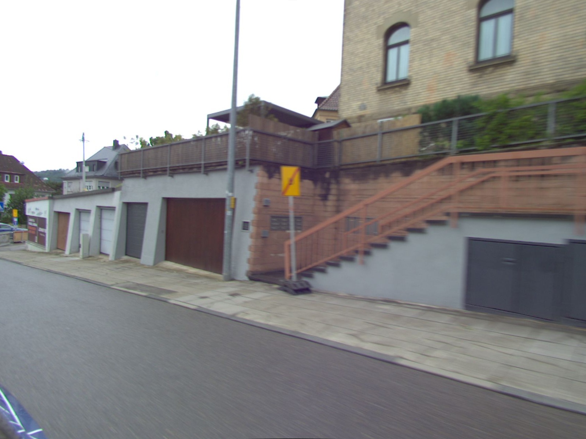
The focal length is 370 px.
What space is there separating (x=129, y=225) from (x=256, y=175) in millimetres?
8523

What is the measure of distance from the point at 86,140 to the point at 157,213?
83.1ft

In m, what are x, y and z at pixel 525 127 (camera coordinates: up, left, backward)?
(1.91, -4.96, -7.77)

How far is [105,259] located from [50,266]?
80.7 inches

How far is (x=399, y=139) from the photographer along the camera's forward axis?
32.1 feet

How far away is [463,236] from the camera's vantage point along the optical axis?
19.2 ft

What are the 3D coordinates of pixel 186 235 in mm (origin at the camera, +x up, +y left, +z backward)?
(-505, 3594, -12314)

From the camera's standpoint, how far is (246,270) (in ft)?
31.2

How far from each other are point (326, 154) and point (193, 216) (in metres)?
4.75

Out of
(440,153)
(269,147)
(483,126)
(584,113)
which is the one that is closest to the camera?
(584,113)

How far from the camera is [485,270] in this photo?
5.60m

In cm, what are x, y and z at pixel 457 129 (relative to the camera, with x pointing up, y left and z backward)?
(213, -400, -886)

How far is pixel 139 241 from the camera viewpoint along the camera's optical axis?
14.8 m

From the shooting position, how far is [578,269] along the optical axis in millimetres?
4837

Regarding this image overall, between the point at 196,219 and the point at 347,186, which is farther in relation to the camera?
the point at 196,219

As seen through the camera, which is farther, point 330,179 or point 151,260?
point 151,260

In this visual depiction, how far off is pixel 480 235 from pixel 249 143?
6056 mm

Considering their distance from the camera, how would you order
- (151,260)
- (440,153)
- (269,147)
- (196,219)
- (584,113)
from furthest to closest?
(151,260) > (196,219) > (269,147) > (440,153) > (584,113)

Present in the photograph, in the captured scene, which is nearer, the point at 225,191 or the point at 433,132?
the point at 433,132

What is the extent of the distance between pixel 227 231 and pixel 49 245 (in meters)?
18.2

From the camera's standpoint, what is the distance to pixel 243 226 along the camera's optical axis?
978 cm

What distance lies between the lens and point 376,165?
32.7ft

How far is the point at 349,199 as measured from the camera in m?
10.5
